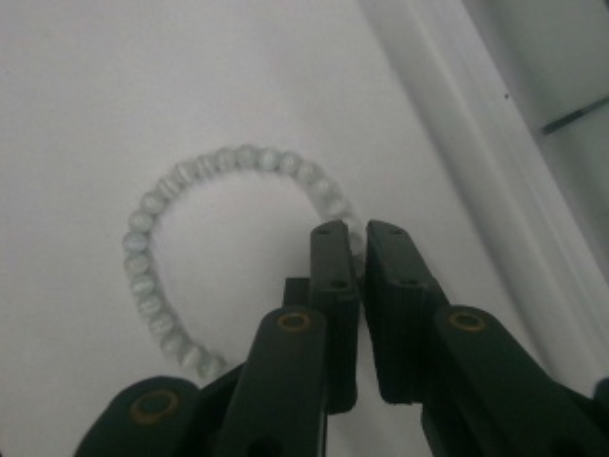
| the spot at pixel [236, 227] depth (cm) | 11.3 |
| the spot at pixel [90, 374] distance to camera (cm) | 10.4 |
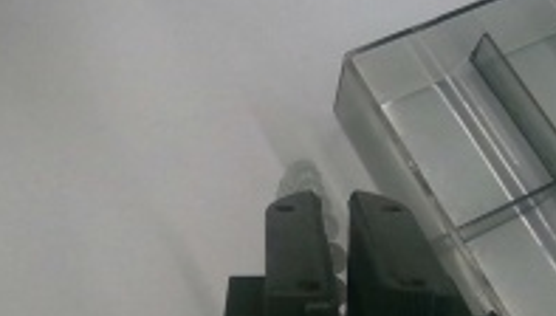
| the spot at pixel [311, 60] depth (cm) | 24.7 |
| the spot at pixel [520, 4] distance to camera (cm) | 21.9 |
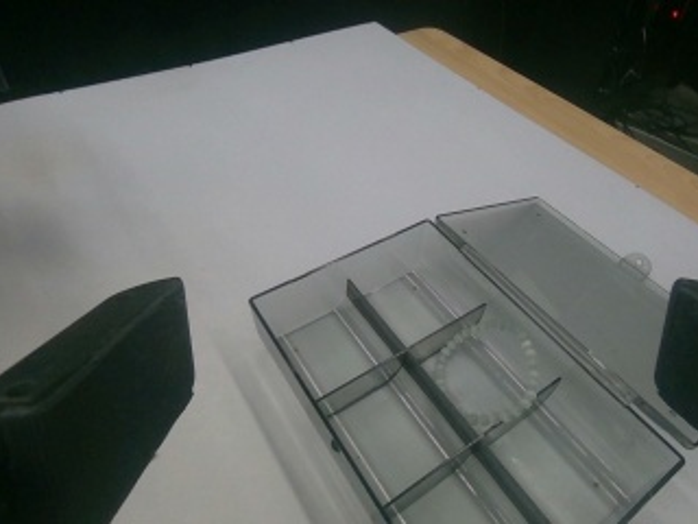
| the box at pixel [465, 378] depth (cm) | 26.8 |
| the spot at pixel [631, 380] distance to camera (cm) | 27.1 |
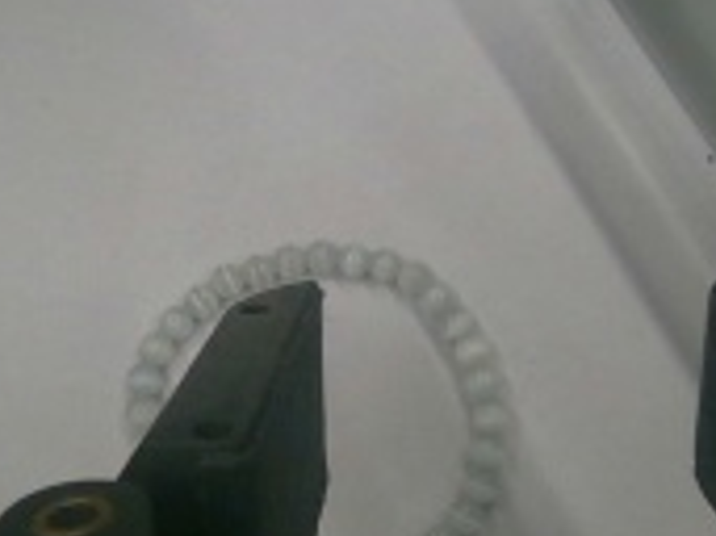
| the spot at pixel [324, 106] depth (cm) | 17.9 |
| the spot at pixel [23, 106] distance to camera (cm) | 18.5 |
